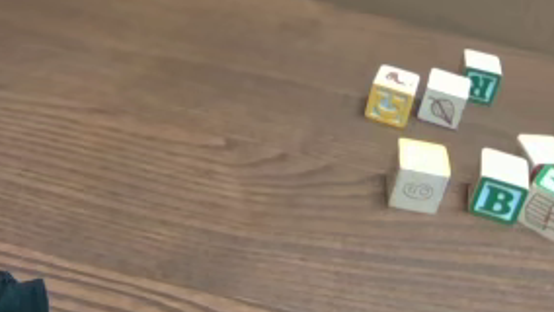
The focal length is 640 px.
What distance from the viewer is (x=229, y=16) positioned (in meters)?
0.552

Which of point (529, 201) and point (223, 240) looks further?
point (529, 201)

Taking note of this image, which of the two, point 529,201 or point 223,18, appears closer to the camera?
point 529,201

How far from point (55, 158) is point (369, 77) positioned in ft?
0.817

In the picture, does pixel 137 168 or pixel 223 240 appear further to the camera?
pixel 137 168

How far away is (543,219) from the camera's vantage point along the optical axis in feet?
1.235

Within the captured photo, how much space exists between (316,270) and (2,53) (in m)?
0.273

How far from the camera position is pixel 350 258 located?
1.127ft

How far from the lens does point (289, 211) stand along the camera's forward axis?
1.201ft

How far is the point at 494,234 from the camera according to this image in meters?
0.376

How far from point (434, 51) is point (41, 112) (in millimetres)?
335

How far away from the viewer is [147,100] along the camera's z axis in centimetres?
43.2

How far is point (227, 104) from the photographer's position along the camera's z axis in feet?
1.457

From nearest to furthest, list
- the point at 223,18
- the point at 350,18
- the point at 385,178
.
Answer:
the point at 385,178 → the point at 223,18 → the point at 350,18

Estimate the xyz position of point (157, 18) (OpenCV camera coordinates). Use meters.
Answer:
(-0.098, -0.114, 0.527)

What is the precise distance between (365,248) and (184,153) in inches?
4.90

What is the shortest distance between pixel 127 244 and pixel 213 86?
16.1cm

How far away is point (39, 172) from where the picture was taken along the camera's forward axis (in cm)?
36.2

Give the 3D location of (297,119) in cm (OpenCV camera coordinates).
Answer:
(1.5, -2.6, 44.2)

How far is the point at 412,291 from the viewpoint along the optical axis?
0.332 metres

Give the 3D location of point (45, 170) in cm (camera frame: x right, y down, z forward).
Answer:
(-12.6, 0.7, 36.4)

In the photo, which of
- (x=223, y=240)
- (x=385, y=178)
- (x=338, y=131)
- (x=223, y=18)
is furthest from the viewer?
(x=223, y=18)

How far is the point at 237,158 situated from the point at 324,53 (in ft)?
0.555
